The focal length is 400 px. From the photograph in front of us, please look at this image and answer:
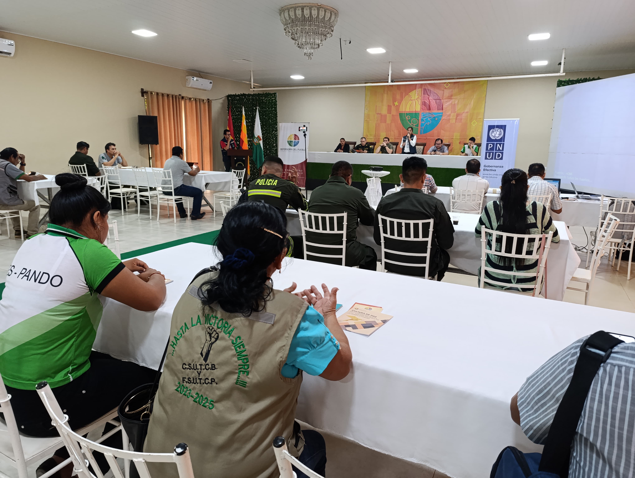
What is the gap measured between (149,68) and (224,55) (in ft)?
6.91

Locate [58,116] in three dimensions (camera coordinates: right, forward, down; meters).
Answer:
(-4.93, 7.64, -2.33)

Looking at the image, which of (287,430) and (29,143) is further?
(29,143)

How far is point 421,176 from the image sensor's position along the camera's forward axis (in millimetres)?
3049

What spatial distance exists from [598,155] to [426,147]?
183 inches

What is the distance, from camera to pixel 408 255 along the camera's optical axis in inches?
120

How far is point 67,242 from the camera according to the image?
1.35 metres

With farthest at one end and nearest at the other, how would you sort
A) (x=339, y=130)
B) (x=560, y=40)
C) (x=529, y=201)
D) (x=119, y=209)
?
(x=339, y=130) → (x=119, y=209) → (x=560, y=40) → (x=529, y=201)

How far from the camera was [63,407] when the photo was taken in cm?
133

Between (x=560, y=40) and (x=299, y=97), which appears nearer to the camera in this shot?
(x=560, y=40)

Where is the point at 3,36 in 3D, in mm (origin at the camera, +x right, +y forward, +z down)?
(-5215, 6668, -3368)

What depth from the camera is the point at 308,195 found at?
9930 mm

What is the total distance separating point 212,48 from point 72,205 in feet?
23.5

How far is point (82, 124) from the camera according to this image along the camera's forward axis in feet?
26.4

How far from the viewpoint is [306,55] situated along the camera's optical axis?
6332 millimetres

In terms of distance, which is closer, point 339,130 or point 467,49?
point 467,49

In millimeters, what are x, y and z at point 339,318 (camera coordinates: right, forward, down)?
(76, 1402, 279)

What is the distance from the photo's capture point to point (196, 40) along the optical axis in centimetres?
695

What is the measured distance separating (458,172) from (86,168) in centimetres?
704

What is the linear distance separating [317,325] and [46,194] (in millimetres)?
6786

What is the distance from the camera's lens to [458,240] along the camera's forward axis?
10.7 ft

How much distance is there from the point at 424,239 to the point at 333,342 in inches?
80.8

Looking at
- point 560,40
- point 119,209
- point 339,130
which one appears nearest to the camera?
point 560,40
